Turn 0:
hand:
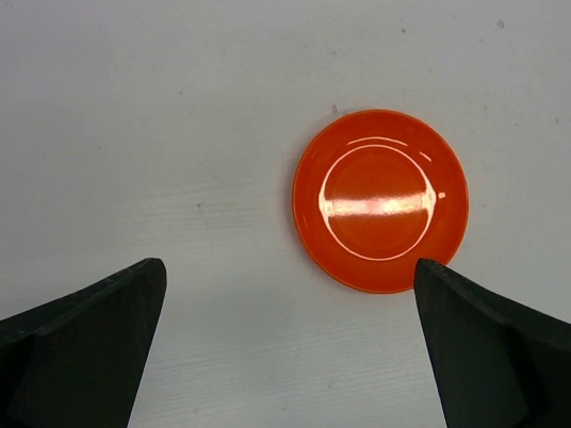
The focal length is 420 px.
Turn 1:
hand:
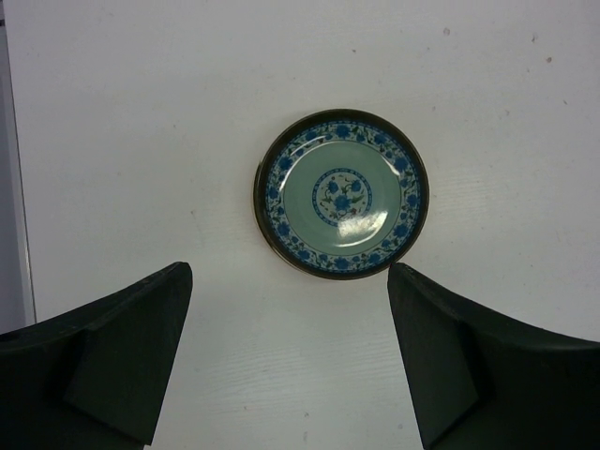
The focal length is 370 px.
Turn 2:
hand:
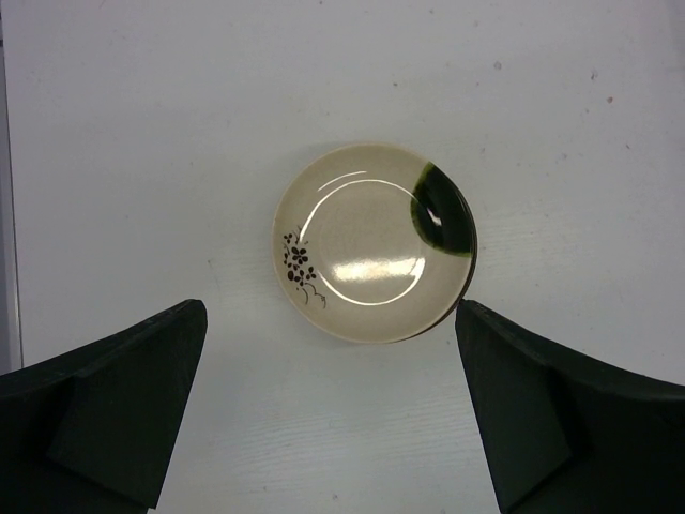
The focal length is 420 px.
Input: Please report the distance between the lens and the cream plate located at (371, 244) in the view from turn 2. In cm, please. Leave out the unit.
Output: 32.1
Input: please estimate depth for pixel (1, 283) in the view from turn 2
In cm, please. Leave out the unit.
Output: 37.6
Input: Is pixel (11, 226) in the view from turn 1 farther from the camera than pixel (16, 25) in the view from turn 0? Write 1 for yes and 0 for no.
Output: 1
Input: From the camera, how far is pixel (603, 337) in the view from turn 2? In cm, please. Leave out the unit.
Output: 36.1
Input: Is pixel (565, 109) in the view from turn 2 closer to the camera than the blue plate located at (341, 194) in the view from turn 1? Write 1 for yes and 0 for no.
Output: 0
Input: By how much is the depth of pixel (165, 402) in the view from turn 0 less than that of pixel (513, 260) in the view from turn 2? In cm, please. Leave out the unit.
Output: 5.0
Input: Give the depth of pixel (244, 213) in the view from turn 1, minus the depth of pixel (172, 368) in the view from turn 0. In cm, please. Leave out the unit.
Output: 4.8
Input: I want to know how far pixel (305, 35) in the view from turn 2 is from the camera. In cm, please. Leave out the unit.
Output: 38.9
